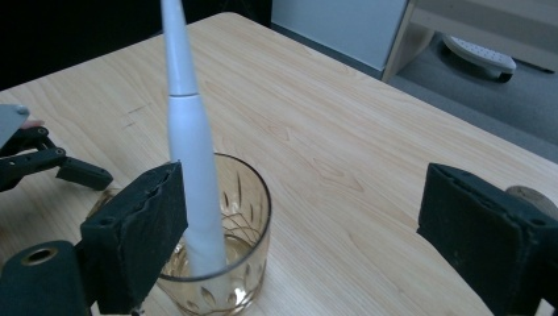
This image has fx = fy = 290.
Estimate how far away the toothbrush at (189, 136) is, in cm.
14.9
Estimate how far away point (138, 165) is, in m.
0.298
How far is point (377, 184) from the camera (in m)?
0.293
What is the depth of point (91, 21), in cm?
120.8
